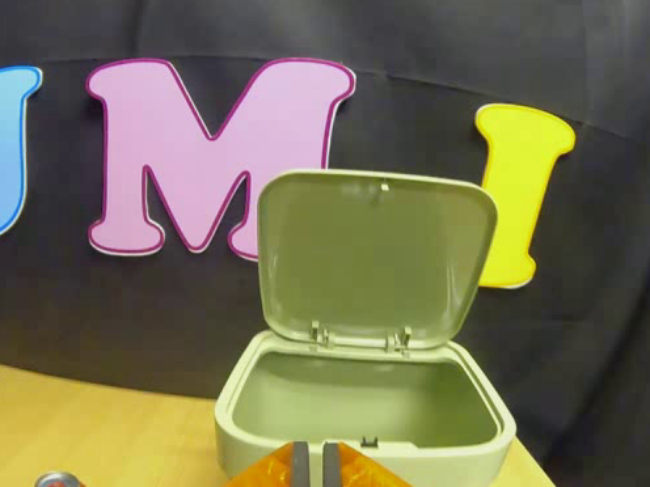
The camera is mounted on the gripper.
1. Could a parallel gripper set to 12 inches close around the lid at (371,234)?
Yes.
2. What's the distance from my viewpoint to the lid at (371,234) (inches)?
12.4 inches.
